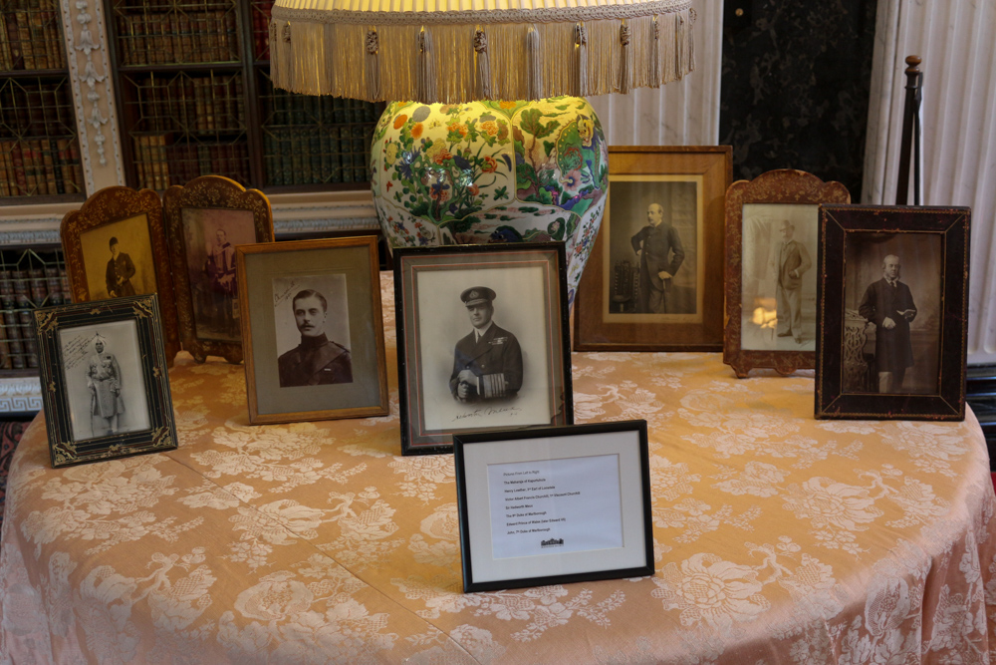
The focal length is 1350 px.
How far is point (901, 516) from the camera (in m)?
1.722
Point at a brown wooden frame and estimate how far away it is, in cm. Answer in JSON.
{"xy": [837, 311], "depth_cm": 197.6}
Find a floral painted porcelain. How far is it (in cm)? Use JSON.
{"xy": [492, 174], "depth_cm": 191.8}
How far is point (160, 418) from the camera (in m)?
1.937
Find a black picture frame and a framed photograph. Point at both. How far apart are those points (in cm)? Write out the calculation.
Black picture frame: at (922, 301), depth: about 196.5 cm
Framed photograph: at (480, 340), depth: about 190.4 cm
Difference in the image plane: about 64.6 cm
Depth difference = 196.5 - 190.4 = 6.1 cm
Straight-line distance = sqrt(difference in the image plane^2 + depth difference^2) = sqrt(64.6^2 + 6.1^2) = 64.9 cm
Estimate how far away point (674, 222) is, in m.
2.223
